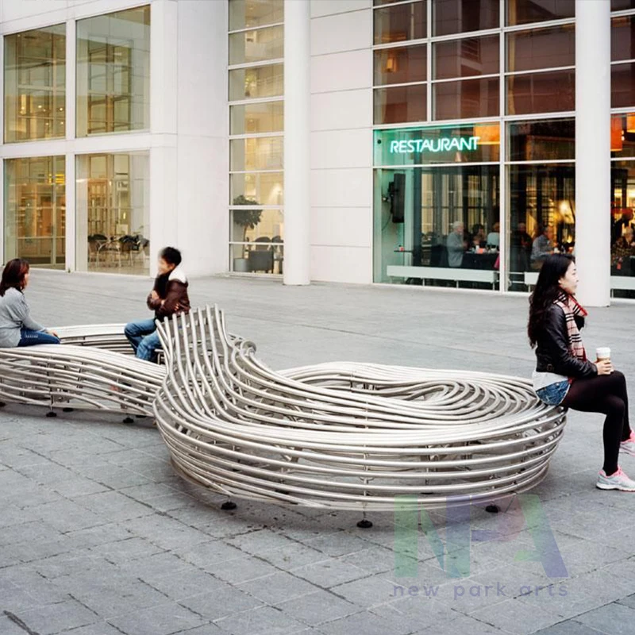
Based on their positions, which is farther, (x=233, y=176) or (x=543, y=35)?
(x=233, y=176)

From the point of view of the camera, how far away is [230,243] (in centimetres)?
2734

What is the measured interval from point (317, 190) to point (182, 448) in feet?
62.1

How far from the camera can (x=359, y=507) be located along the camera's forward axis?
18.7 feet

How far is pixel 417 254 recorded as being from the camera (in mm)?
23281

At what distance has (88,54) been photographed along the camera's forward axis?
27750 millimetres

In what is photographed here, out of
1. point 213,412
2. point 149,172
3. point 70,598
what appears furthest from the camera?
point 149,172

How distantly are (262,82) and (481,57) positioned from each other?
6607mm

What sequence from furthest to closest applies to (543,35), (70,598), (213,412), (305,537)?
1. (543,35)
2. (213,412)
3. (305,537)
4. (70,598)

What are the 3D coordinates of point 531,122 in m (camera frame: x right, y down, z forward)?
(4.27, -3.89, 21.17)

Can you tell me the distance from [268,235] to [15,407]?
17.5 meters

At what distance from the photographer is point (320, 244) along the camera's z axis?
24.9m

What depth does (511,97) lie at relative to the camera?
70.3 ft

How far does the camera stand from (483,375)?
7.84 meters

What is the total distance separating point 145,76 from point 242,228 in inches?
176

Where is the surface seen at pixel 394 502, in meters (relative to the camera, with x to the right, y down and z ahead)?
(0.41, 0.99, 5.68)

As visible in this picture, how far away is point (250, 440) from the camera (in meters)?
5.95

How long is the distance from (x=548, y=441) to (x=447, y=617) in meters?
2.08

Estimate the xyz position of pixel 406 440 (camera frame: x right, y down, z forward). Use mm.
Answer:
(486, 673, 5816)

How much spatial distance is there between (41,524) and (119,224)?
72.5 ft

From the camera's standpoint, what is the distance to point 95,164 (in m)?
27.8

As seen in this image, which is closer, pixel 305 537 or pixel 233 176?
pixel 305 537

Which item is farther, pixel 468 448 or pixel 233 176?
pixel 233 176
